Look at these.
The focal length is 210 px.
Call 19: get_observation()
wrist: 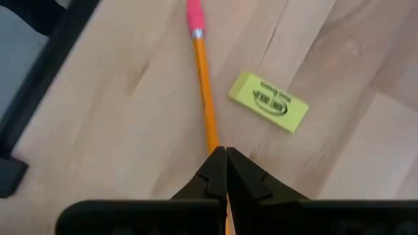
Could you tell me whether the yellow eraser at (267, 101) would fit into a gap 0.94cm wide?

no

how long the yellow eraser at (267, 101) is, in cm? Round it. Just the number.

5

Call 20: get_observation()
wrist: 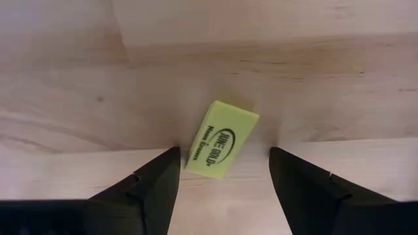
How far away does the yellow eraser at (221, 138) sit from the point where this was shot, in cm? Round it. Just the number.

10

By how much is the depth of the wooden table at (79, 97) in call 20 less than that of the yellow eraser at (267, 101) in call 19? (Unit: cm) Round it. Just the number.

5

